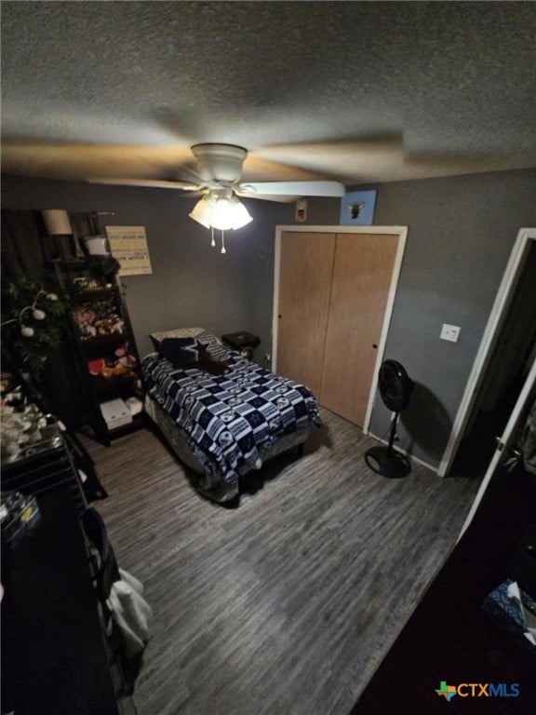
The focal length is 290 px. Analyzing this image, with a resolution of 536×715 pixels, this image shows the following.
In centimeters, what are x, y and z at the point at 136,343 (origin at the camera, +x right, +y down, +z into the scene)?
(-145, -16, 317)

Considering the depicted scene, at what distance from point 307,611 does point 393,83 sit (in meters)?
2.28

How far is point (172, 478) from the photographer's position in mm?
2455

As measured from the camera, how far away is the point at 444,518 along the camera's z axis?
7.07 feet

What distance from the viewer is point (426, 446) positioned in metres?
2.56

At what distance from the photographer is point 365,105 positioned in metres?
0.83

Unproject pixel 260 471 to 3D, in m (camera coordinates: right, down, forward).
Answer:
(-0.07, 1.00, 2.53)

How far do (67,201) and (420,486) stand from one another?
3.86 meters

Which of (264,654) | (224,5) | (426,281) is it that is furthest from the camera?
(426,281)

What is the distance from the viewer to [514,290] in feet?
6.28

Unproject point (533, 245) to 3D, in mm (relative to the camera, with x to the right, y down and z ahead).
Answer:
(1862, -786, 2014)

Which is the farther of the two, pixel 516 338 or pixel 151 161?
pixel 516 338

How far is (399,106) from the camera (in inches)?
32.5

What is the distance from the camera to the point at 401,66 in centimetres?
63

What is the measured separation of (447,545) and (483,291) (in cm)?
176

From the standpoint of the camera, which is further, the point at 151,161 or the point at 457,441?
the point at 457,441

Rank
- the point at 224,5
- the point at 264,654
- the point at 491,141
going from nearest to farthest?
the point at 224,5 → the point at 491,141 → the point at 264,654

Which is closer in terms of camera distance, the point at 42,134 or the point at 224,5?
the point at 224,5

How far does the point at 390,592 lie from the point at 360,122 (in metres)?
2.34

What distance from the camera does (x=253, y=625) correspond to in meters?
1.55

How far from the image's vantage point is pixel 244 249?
369 centimetres

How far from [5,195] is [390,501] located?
3815 millimetres

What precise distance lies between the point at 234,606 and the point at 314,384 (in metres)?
2.29
